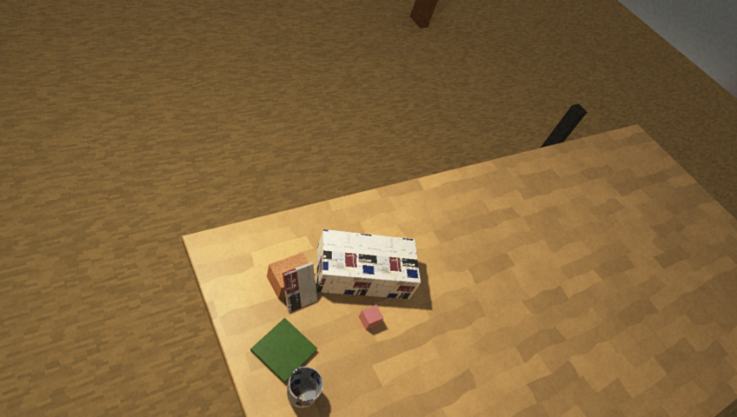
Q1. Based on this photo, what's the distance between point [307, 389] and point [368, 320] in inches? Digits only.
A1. 6.8

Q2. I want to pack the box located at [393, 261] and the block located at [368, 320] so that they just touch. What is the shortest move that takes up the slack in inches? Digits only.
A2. 1.3

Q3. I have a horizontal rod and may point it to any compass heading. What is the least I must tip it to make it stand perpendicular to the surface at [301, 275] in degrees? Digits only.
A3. 32

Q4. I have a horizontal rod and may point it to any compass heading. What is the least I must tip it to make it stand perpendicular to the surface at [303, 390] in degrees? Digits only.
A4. 90

